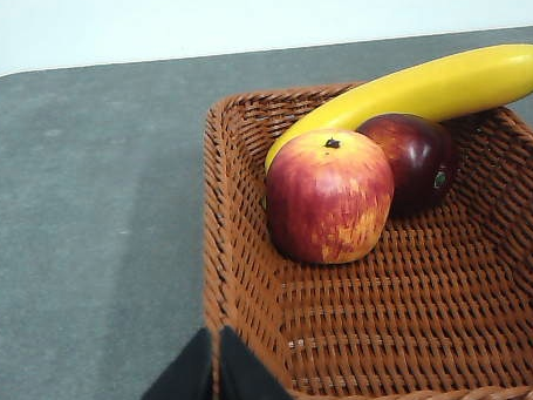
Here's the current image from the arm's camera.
the red apple at (328,182) width estimate: 67 millimetres
less depth (the banana vs the red apple at (328,182)): The red apple
